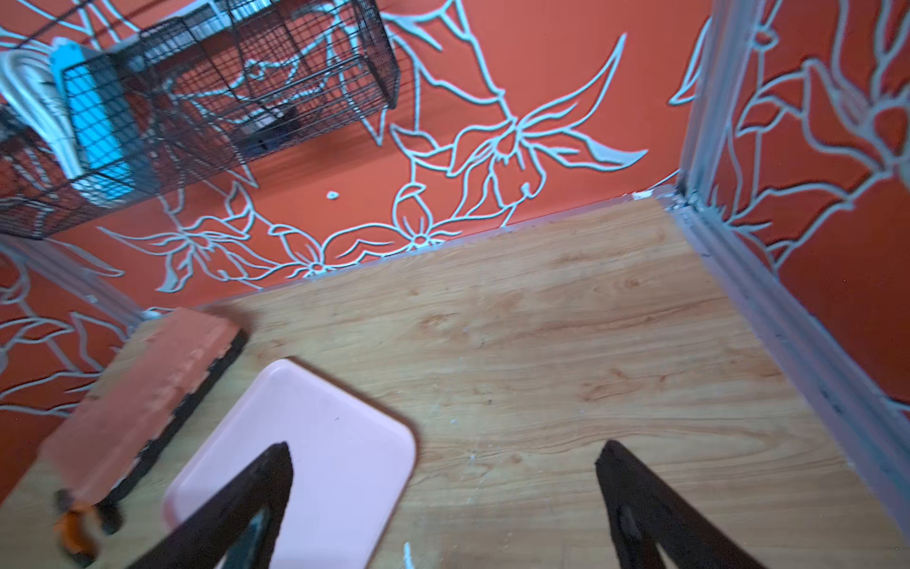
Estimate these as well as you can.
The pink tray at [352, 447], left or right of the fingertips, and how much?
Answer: left 0.116 m
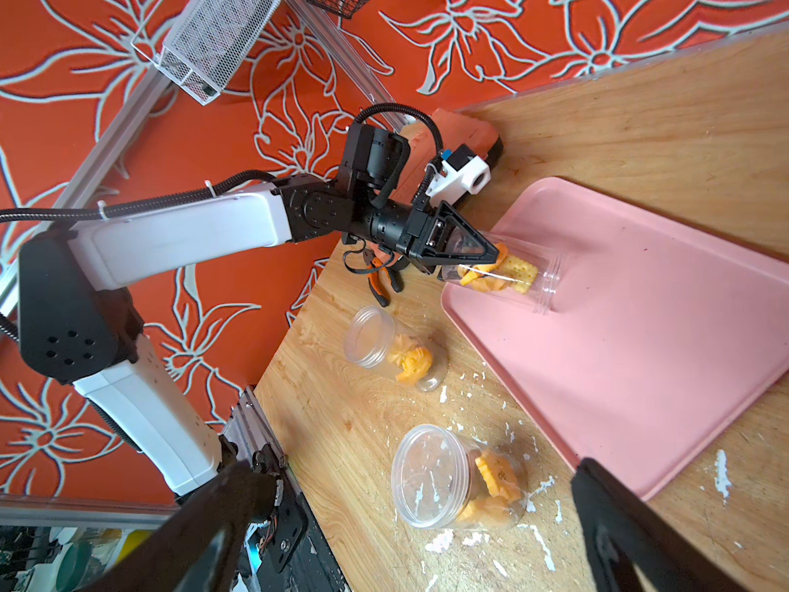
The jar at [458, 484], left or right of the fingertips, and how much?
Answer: right 0.030 m
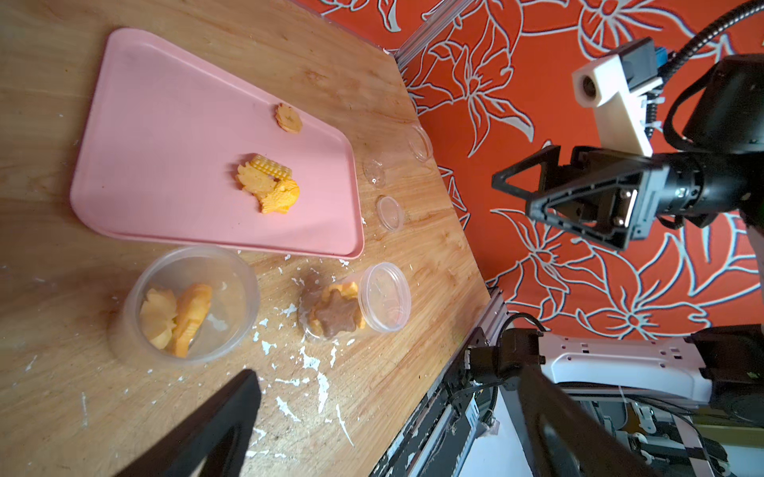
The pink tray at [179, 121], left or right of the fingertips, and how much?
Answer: left 0.227 m
